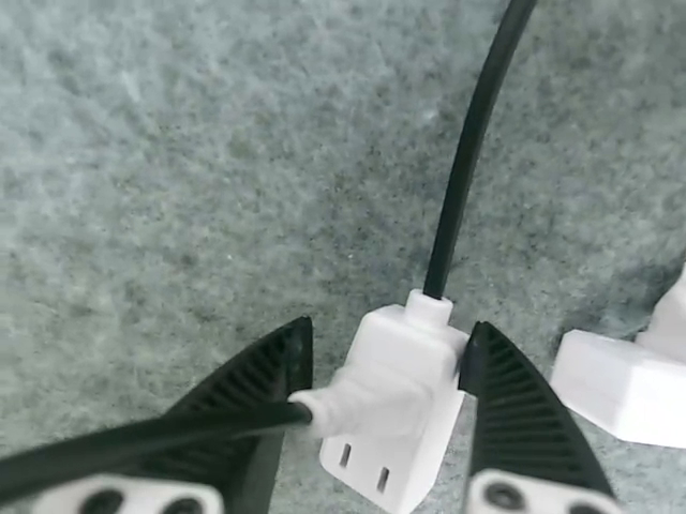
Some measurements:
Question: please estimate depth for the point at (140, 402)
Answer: roughly 0.148 metres

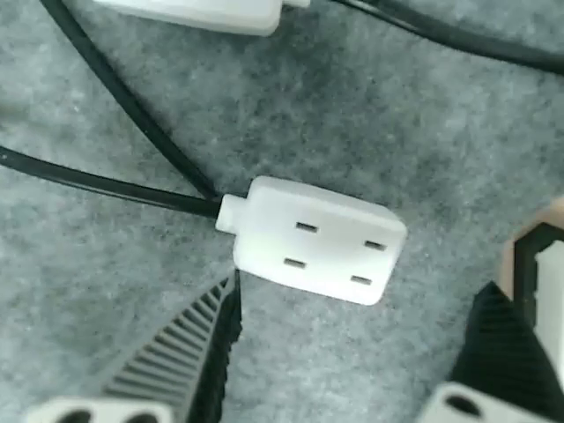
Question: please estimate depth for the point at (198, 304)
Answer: roughly 0.100 metres

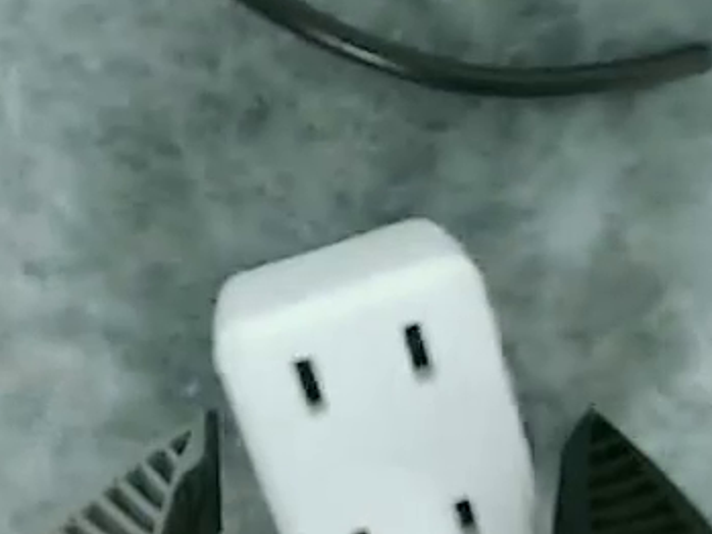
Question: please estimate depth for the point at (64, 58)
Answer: roughly 0.104 metres

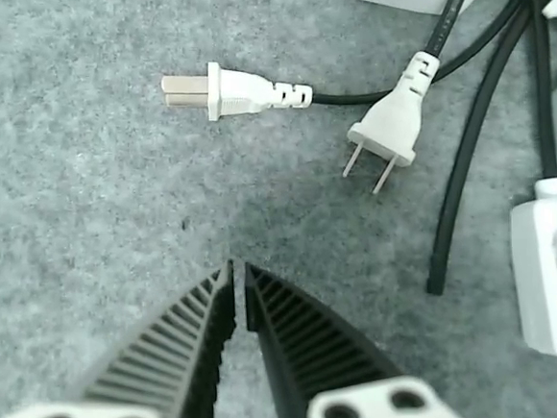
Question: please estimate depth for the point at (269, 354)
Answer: roughly 0.100 metres

